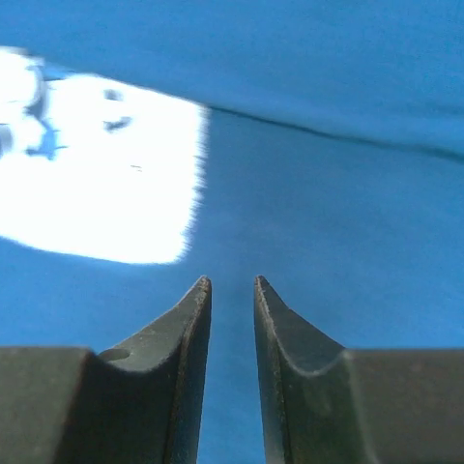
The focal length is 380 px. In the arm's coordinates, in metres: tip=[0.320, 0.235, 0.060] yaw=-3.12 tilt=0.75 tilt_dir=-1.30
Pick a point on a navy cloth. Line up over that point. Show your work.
Navy cloth: at (392, 222)
Spot straight below the gripper: (253, 260)
Gap right in the image ≈ 0.065 m
Gap up in the image ≈ 0.021 m
Image right, in the arm's axes = (cos(yaw), sin(yaw)) = (cos(-3.12), sin(-3.12)) = (-1.000, -0.022)
Image up, in the arm's axes = (-sin(yaw), cos(yaw)) = (0.022, -1.000)
Move = gap right * image right + gap up * image up = 0.065 * (-1.000, -0.022) + 0.021 * (0.022, -1.000) = (-0.065, -0.022) m
Goal = tip + move = (0.320, 0.235) + (-0.065, -0.022) = (0.255, 0.213) m
Length of the move = sqrt((-0.065)^2 + (-0.022)^2) = 0.069 m
Lined up before the move (within 0.02 m)? 0.069 >= 0.02, so no
